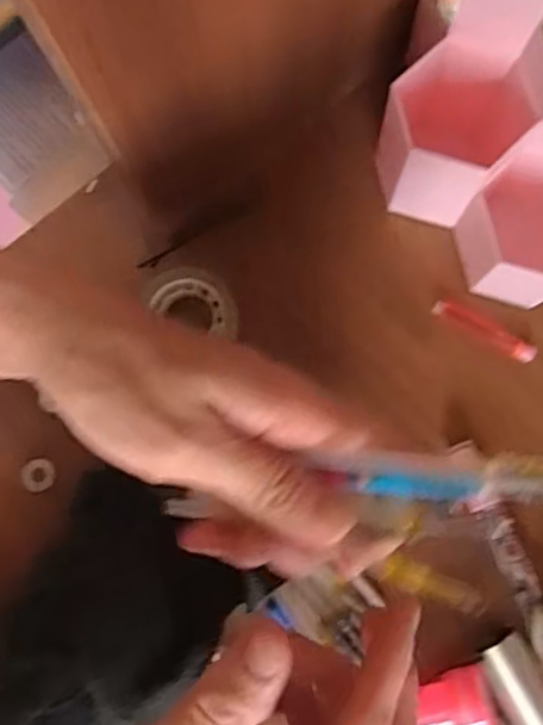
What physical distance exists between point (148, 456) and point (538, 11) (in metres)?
0.21

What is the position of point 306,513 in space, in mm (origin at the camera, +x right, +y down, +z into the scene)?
(11, 45, 230)

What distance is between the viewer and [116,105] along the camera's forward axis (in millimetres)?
224

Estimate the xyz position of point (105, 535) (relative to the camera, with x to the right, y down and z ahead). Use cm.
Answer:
(-6.7, 6.9, 31.2)

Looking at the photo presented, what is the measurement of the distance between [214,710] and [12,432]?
0.601 ft

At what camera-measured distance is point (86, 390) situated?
0.22 m

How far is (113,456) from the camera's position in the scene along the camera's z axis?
229 millimetres

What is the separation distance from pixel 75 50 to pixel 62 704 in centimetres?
25.9

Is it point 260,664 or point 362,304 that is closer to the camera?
point 260,664

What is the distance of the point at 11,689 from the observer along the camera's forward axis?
32.2cm

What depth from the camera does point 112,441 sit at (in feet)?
0.74

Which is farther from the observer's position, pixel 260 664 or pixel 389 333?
pixel 389 333

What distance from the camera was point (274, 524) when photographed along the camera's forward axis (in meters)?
0.23

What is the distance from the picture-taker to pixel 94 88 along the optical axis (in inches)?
8.31

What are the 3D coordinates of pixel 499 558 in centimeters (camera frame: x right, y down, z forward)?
(9.9, 8.3, 31.8)

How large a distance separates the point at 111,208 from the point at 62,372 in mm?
157

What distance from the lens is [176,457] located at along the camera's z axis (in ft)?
0.73

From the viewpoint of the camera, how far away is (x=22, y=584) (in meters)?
0.32

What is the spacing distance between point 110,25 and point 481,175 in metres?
0.16
